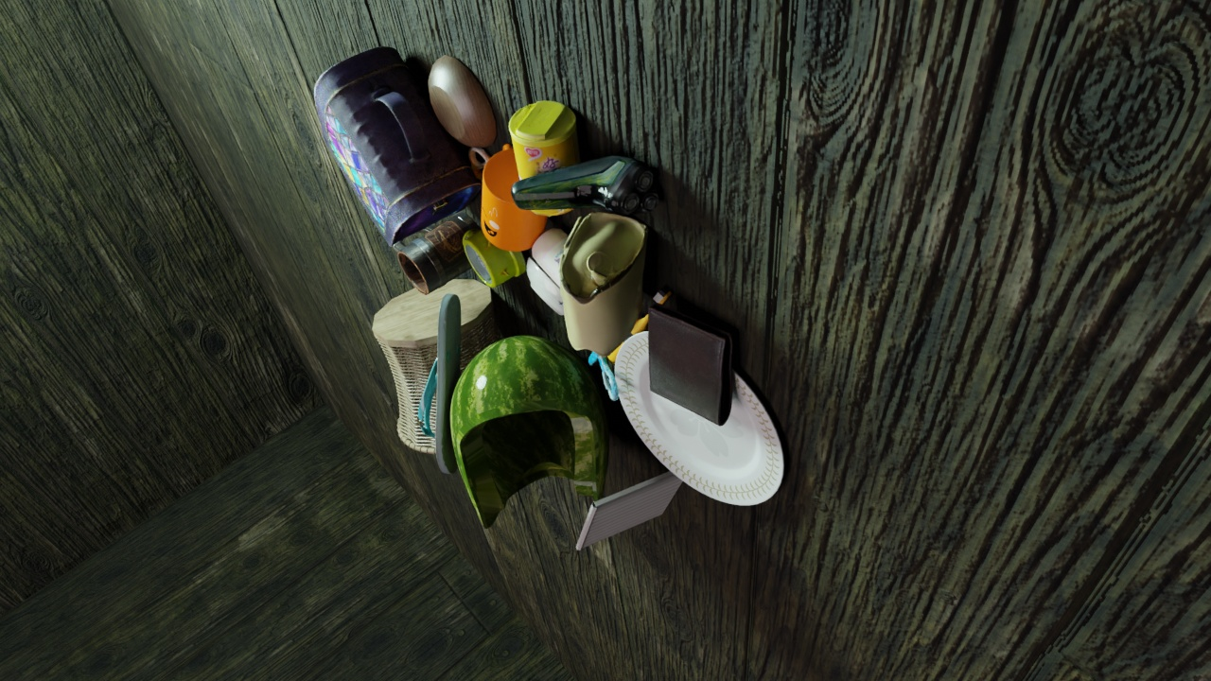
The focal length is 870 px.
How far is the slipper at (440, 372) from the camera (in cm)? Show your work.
Edge pixels: (447, 294), (441, 471)
True size parallel to the image plane ≈ 24.9 cm
Size in the image = √((447 - 441)² + (471 - 294)²) = 177 px
Distance = focal length × true size / size in the image = 870 × 24.9 / 177 = 122.4 cm
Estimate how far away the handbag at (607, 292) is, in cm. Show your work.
Edge pixels: (606, 212), (600, 355)
True size parallel to the image plane ≈ 15.0 cm
Size in the image = √((606 - 600)² + (355 - 212)²) = 143 px
Distance = focal length × true size / size in the image = 870 × 15.0 / 143 = 91.3 cm
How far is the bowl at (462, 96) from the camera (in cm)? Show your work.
Edge pixels: (439, 58), (484, 148)
True size parallel to the image plane ≈ 12.1 cm
Size in the image = √((484 - 439)² + (148 - 58)²) = 101 px
Distance = focal length × true size / size in the image = 870 × 12.1 / 101 = 104.2 cm
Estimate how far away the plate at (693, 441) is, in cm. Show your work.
Edge pixels: (617, 386), (784, 464)
True size parallel to the image plane ≈ 21.4 cm
Size in the image = √((784 - 617)² + (464 - 386)²) = 184 px
Distance = focal length × true size / size in the image = 870 × 21.4 / 184 = 101.2 cm
